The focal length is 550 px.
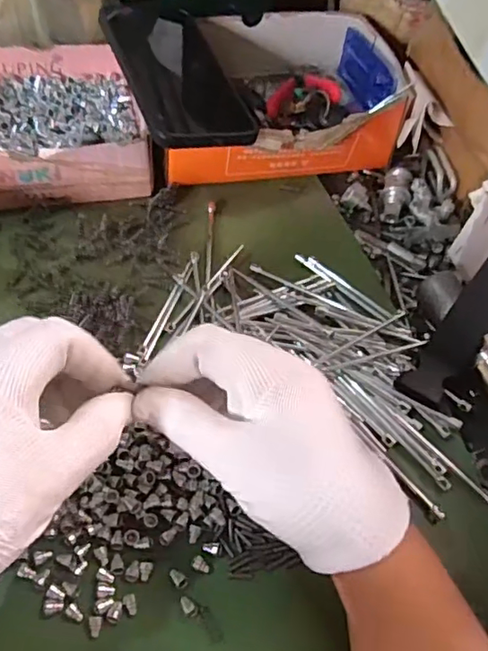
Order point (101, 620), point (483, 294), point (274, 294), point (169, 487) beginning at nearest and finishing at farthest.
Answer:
point (101, 620)
point (169, 487)
point (483, 294)
point (274, 294)

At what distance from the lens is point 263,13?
48.6cm

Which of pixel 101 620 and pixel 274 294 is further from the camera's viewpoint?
pixel 274 294

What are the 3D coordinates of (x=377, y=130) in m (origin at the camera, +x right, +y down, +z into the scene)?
(0.103, -0.150, 0.445)

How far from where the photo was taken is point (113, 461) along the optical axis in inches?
12.09

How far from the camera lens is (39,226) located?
1.313ft

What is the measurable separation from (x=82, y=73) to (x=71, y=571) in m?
0.393

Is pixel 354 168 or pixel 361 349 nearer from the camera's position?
pixel 361 349

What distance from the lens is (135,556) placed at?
11.11 inches

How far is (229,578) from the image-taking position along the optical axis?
0.282 meters

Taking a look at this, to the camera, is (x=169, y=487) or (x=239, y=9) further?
(x=239, y=9)

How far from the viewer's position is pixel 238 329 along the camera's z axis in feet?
1.176

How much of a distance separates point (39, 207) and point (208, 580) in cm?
28.8

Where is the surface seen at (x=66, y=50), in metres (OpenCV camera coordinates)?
(-0.146, -0.224, 0.457)

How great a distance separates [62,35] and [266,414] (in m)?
0.398

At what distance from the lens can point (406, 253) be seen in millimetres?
426

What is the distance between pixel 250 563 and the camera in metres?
0.287

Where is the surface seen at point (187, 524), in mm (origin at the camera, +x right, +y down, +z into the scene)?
(-31, 109, 294)

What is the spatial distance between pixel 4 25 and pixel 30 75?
6.8 centimetres

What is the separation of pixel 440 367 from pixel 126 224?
0.236 meters

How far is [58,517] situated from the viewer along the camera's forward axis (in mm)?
287

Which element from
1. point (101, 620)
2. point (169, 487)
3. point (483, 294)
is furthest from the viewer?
point (483, 294)

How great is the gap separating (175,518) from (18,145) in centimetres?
31.5
